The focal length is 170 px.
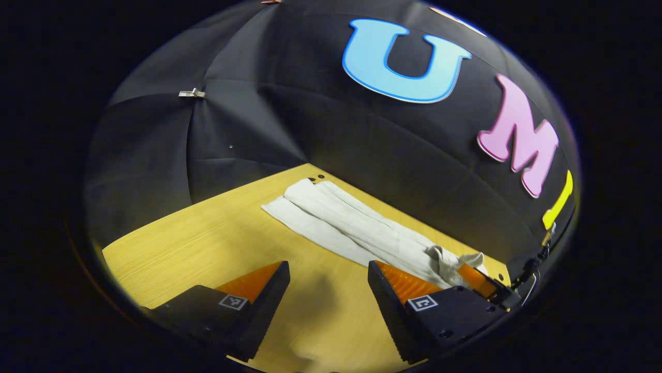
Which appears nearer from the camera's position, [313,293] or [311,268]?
[313,293]

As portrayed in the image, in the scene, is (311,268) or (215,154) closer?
(311,268)

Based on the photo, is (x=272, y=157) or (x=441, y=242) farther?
(x=272, y=157)

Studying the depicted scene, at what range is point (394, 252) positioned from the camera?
0.323m

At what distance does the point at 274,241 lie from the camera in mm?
273

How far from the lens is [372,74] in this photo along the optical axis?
301 mm

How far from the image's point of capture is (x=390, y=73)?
0.282 m

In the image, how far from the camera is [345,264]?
27.4 centimetres

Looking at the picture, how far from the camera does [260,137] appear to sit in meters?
0.517

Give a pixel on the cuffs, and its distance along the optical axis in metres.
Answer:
(286, 200), 0.380 metres

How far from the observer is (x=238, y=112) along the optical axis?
1.494ft

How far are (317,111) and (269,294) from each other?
0.486 meters

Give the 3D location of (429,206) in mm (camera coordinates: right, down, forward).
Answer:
(300, 57, 440)

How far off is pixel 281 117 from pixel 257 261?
491 mm

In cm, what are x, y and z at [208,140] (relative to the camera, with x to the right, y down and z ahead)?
(-44.4, -20.5, 45.5)

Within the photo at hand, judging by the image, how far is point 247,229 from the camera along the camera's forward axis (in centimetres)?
27.2

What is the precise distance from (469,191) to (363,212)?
0.322 m

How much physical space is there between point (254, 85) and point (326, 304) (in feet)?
2.327
